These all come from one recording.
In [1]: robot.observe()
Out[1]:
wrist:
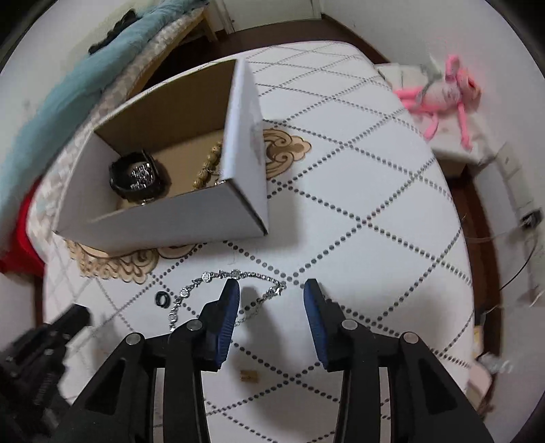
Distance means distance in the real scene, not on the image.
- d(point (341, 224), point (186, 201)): 9.5 cm
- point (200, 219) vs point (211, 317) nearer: point (211, 317)
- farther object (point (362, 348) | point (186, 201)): point (186, 201)
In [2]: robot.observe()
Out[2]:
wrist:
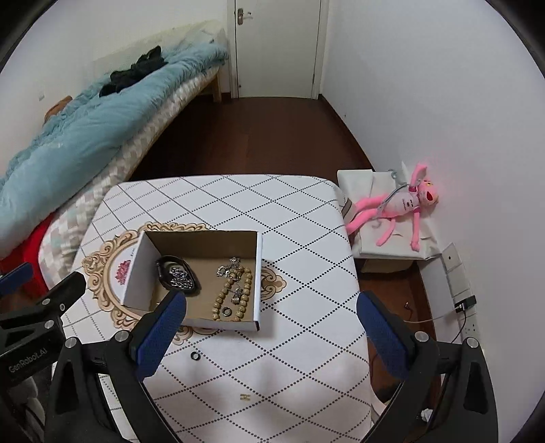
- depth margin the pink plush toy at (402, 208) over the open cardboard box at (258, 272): 41.1 cm
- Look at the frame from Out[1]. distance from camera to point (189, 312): 13.3 cm
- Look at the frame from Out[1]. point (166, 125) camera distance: 16.4 cm
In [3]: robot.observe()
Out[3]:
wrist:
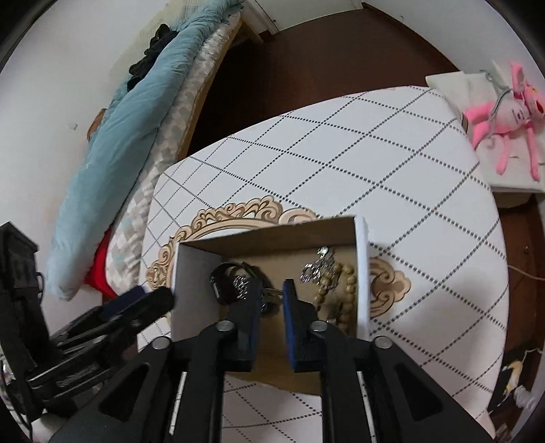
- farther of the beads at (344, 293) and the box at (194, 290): the box
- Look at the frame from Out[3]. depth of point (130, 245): 40.0 cm
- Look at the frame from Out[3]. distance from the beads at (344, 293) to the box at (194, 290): 15.0 cm
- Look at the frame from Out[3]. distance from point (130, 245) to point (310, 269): 41.3 cm
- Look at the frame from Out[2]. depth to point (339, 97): 139.2 cm
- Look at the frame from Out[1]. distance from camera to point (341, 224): 13.2 cm
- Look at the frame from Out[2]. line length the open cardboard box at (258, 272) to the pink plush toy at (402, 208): 64.8 cm
